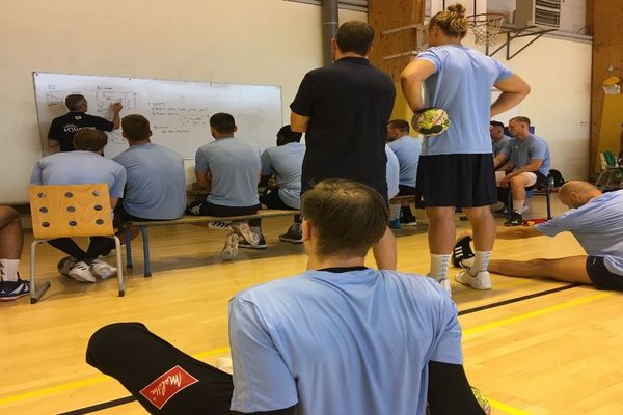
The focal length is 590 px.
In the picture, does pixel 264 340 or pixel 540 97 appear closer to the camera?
pixel 264 340

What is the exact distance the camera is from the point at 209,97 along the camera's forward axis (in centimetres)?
705

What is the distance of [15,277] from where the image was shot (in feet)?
11.1

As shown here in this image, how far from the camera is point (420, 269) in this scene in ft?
13.0

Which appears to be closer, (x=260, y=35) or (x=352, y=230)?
(x=352, y=230)

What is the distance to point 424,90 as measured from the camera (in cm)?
306

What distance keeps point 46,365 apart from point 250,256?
91.9 inches

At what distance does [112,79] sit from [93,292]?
3557 mm

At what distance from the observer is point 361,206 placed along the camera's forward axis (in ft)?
3.34

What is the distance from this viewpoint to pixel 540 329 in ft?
8.65

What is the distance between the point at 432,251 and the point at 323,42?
17.3ft

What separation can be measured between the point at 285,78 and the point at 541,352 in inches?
229

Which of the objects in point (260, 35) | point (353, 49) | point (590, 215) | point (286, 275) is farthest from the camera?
point (260, 35)

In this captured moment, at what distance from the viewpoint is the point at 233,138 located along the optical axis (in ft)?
14.9

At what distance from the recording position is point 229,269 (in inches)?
163

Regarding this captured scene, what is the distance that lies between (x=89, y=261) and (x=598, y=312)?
303 centimetres

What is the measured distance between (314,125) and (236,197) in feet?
6.23

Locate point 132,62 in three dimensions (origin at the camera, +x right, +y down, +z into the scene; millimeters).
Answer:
(-1997, -1615, 6543)

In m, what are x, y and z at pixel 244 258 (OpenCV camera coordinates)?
(-0.51, 0.39, 4.51)

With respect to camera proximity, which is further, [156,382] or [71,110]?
[71,110]

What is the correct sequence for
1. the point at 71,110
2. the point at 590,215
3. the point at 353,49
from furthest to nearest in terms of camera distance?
1. the point at 71,110
2. the point at 590,215
3. the point at 353,49

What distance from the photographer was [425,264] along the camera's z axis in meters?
4.15

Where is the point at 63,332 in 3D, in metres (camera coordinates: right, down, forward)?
(-1.17, 0.59, 2.78)
